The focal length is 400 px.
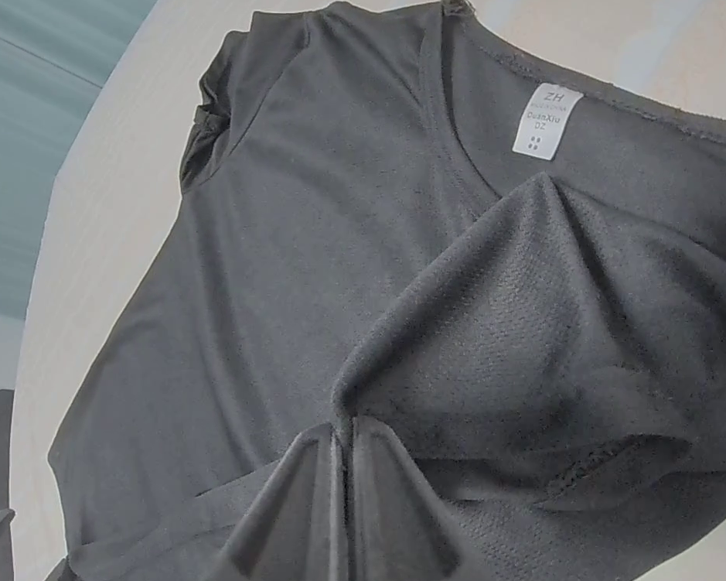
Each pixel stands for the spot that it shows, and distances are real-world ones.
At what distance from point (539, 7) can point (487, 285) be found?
138 mm

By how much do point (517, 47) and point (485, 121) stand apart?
0.130 feet

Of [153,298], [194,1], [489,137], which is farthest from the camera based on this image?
[194,1]

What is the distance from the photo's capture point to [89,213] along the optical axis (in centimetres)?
59.4

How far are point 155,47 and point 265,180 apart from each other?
0.683 meters

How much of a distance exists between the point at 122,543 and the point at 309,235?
296 millimetres

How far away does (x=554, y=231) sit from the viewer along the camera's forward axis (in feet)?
0.367

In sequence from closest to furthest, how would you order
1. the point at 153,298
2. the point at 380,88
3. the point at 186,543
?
1. the point at 380,88
2. the point at 186,543
3. the point at 153,298

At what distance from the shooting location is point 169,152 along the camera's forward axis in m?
0.385

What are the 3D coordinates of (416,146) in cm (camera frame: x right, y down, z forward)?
(2.5, -6.5, 17.5)

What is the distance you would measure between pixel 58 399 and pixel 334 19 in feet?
1.942

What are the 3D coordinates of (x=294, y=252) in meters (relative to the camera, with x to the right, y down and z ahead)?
(-0.036, -0.020, 0.212)

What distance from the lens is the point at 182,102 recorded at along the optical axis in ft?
1.330

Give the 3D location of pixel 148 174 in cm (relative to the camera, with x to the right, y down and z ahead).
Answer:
(-25.4, -13.0, 41.9)

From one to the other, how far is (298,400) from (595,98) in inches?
7.07

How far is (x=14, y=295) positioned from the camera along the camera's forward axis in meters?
1.929

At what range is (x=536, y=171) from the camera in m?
0.139

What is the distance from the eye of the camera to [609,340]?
10.0cm

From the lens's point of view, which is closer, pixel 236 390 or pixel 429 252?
pixel 429 252

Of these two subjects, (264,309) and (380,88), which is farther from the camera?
(264,309)

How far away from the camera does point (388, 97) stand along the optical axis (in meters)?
0.190

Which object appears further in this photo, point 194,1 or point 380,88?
point 194,1

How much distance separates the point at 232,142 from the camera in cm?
27.7
